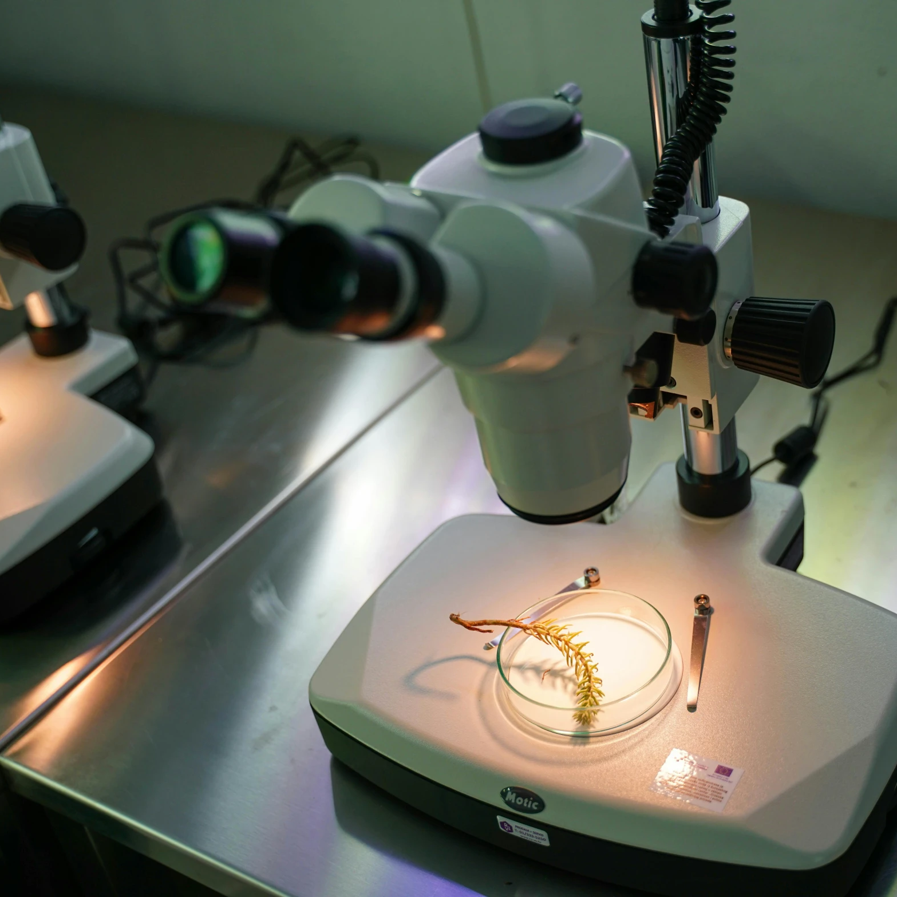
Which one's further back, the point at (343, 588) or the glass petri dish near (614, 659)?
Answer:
point at (343, 588)
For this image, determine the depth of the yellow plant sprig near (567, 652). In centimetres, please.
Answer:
84.3
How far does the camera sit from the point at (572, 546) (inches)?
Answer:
36.5
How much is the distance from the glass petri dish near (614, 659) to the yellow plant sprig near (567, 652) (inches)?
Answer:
0.9
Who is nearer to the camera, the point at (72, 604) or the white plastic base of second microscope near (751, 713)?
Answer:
white plastic base of second microscope near (751, 713)
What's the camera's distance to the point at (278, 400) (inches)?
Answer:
48.5
